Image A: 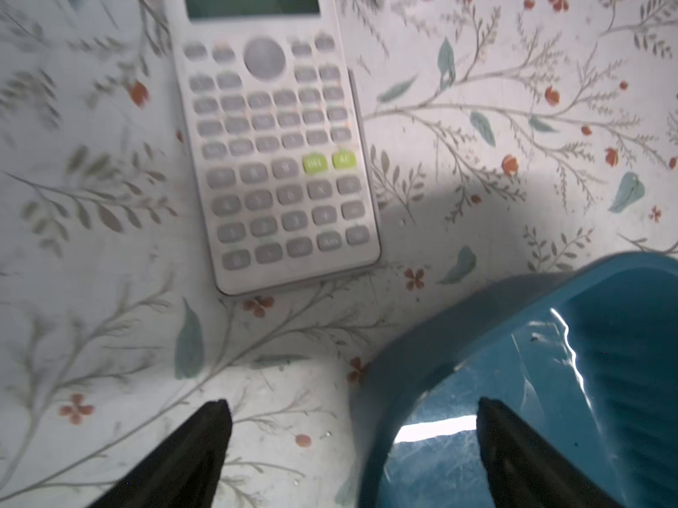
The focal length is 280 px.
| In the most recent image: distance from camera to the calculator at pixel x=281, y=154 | 130 mm |
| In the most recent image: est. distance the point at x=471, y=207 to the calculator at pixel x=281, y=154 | 107 mm |
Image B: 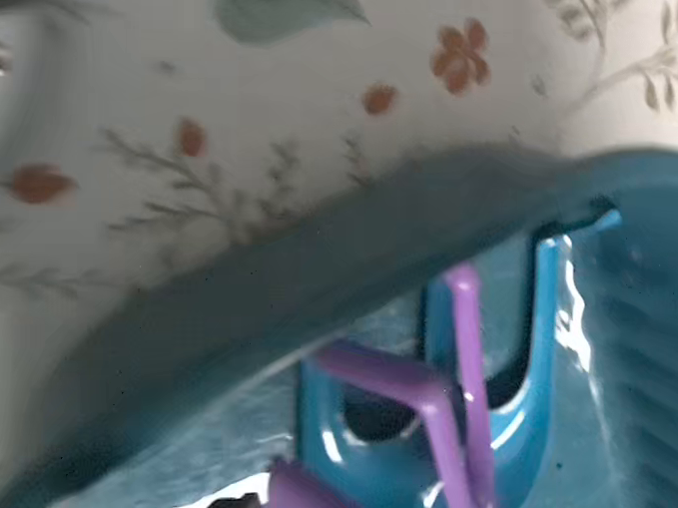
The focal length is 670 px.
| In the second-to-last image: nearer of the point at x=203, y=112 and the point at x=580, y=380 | The point at x=203, y=112 |
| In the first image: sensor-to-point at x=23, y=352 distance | 126 mm |
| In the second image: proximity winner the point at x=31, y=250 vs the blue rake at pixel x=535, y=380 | The point at x=31, y=250 |
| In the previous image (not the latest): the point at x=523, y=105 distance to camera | 167 mm |
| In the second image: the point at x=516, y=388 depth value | 190 mm |
